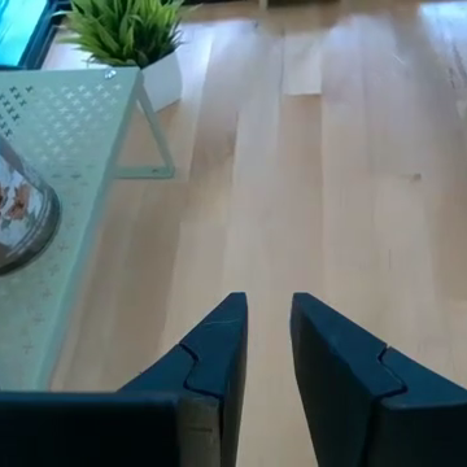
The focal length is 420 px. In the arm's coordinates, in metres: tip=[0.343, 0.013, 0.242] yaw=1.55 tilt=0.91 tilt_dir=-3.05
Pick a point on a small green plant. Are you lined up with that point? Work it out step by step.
Small green plant: at (125, 30)
Spot straight below the gripper: (289, 433)
Error right in the picture ≈ -0.130 m
Error up in the picture ≈ 0.342 m
Picture right, in the arm's axes = (cos(yaw), sin(yaw)) = (cos(1.55), sin(1.55)) = (0.021, 1.000)
Picture up, in the arm's axes = (-sin(yaw), cos(yaw)) = (-1.000, 0.021)
Move = error right * picture right + error up * picture up = -0.130 * (0.021, 1.000) + 0.342 * (-1.000, 0.021) = (-0.345, -0.123) m
Target = tip + move = (0.343, 0.013) + (-0.345, -0.123) = (-0.002, -0.110) m
Length of the move = sqrt((-0.345)^2 + (-0.123)^2) = 0.366 m
Lined up (within 0.02 m)? 0.366 >= 0.02, so no
